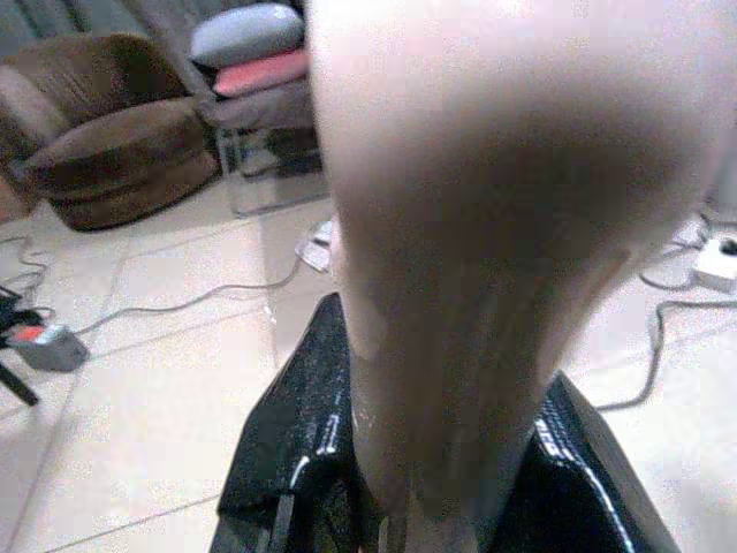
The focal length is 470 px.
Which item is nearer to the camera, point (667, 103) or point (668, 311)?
point (667, 103)

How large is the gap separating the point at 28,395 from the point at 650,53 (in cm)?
140.4

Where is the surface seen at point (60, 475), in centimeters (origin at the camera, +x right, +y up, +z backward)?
(-63.3, -40.2, -94.5)

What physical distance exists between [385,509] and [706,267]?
1.173 m

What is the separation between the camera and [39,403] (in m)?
1.123

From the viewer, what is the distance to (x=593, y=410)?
0.222 feet

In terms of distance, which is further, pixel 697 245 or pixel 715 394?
pixel 697 245

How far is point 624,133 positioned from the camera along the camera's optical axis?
0.052 metres

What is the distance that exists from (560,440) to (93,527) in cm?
103.9

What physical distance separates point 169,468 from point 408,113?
40.16 inches

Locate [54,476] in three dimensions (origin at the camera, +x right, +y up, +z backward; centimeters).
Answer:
(-64.4, -40.5, -94.5)

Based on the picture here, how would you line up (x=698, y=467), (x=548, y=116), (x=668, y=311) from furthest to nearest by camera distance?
1. (x=668, y=311)
2. (x=698, y=467)
3. (x=548, y=116)

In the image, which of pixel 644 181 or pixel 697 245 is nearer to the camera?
pixel 644 181

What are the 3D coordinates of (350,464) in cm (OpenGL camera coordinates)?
(-0.3, -2.3, -5.7)

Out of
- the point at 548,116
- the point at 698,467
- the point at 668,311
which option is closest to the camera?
the point at 548,116

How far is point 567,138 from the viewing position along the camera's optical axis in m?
0.052

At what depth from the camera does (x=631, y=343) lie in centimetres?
92.0

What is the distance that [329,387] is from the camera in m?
0.061

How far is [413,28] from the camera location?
54 mm

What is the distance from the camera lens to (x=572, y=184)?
5.3cm

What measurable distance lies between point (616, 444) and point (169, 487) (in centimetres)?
98.3

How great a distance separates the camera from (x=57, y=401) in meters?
1.116

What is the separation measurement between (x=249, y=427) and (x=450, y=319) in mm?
30
